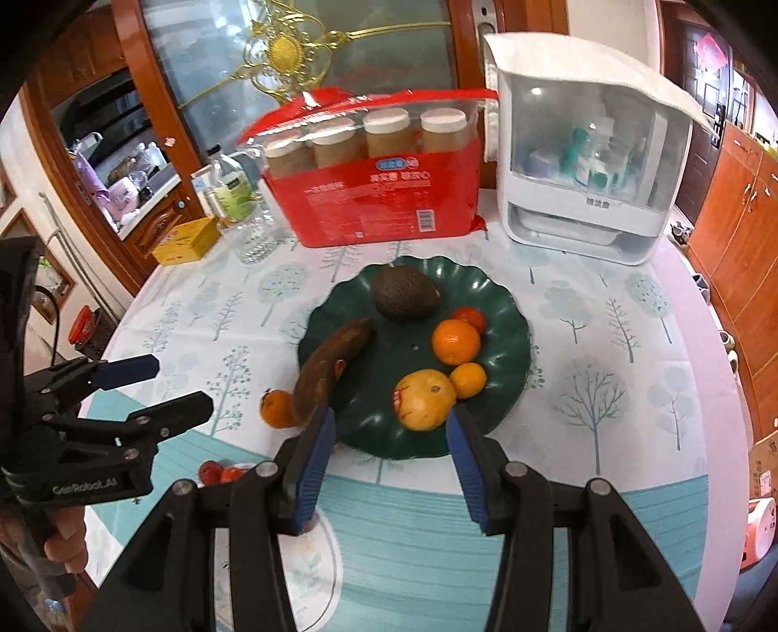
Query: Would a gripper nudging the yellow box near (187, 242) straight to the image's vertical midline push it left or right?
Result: right
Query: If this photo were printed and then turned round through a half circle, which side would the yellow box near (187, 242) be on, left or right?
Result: right
